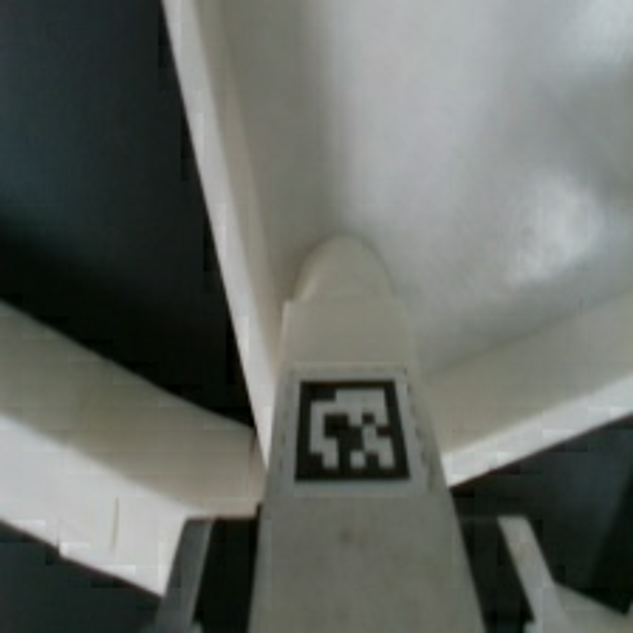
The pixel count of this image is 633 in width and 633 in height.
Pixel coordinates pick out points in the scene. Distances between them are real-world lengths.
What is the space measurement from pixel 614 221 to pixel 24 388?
0.592 ft

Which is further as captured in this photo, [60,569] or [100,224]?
[60,569]

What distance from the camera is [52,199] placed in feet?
0.459

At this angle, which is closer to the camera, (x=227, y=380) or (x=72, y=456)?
(x=72, y=456)

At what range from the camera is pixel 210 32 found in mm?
110

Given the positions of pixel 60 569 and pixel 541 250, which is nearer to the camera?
pixel 541 250

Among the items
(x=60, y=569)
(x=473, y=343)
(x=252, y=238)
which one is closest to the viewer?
(x=252, y=238)

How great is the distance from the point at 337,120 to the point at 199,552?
0.273ft

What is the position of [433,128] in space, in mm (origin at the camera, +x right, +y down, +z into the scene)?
(33, -30, 131)

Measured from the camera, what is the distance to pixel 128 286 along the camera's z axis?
146mm

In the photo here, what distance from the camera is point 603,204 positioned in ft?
0.445

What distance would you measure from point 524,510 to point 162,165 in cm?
14.2

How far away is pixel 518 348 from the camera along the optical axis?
0.466ft

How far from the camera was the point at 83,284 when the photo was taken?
0.146 m

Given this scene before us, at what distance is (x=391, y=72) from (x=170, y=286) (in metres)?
0.079

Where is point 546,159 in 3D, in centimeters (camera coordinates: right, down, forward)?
(6.7, -2.5, 13.3)

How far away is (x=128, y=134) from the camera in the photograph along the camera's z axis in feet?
0.444

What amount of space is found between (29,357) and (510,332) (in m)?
0.153

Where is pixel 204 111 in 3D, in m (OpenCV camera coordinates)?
(-0.027, -0.026, 0.104)

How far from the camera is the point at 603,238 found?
13.8 cm

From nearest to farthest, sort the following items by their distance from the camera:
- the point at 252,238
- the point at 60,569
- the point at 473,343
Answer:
the point at 252,238, the point at 473,343, the point at 60,569

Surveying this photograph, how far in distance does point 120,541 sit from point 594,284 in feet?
0.500

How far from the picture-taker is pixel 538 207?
5.35 inches
